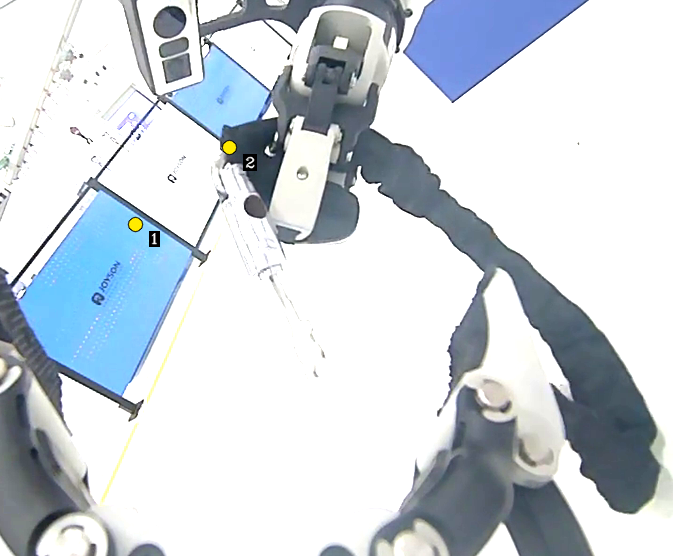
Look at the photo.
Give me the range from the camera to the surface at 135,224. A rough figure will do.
The surface at 135,224 sits about 3555 mm away.
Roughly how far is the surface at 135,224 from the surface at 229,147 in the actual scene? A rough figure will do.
Somewhere around 3745 mm.
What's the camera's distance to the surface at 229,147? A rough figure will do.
Its depth is about 204 mm.
